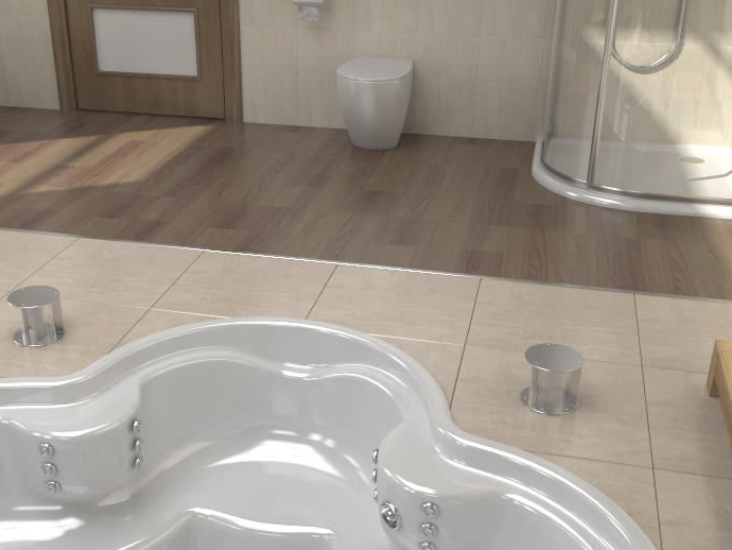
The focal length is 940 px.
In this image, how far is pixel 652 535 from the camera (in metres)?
2.03

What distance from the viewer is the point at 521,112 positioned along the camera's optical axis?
469cm

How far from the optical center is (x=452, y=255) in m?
3.41

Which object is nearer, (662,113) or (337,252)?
(337,252)

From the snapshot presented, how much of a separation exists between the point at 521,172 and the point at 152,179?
1.65 metres

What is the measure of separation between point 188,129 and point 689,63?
2474 millimetres

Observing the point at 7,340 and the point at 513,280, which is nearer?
the point at 7,340

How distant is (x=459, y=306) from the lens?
303 centimetres

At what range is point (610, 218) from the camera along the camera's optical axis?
378cm

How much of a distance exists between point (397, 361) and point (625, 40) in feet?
5.76

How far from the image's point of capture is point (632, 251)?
347 centimetres

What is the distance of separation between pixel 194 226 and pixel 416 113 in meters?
1.62

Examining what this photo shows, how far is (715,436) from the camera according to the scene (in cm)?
238

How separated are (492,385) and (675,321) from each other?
738mm

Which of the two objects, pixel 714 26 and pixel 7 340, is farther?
pixel 714 26

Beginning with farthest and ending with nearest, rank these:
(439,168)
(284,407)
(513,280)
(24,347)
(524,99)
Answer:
(524,99)
(439,168)
(513,280)
(284,407)
(24,347)

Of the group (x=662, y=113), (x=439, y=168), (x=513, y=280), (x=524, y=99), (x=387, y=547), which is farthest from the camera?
(x=524, y=99)

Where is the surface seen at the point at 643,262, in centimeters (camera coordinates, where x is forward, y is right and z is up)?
(338, 98, 4)

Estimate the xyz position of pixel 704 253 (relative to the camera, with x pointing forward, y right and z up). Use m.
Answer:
(3.47, 1.22, 0.08)

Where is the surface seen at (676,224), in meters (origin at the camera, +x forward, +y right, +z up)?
(3.73, 1.20, 0.19)

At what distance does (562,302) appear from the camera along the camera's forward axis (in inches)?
121

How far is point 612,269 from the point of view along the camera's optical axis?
332 centimetres

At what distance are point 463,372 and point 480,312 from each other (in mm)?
386
